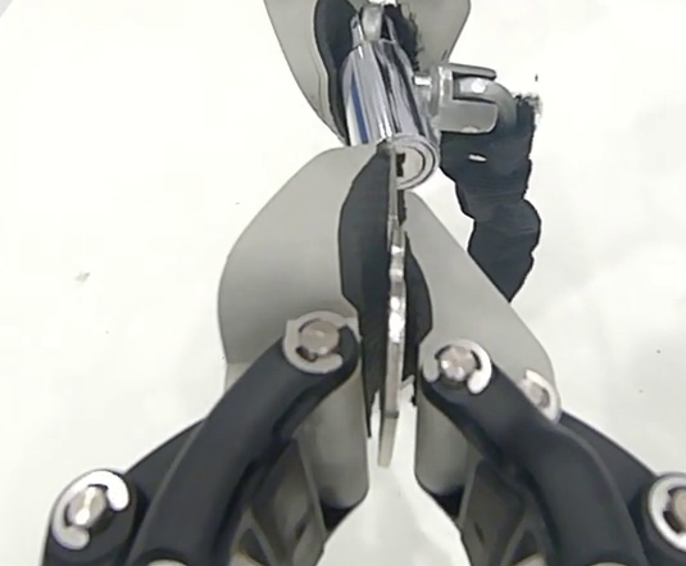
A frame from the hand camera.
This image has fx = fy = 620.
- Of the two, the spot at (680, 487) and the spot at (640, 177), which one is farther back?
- the spot at (640, 177)
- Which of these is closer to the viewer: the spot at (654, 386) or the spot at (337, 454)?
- the spot at (337, 454)
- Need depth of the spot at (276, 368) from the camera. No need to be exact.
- 9cm
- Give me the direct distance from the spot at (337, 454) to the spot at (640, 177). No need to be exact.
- 38cm
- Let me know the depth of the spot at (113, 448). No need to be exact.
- 36cm
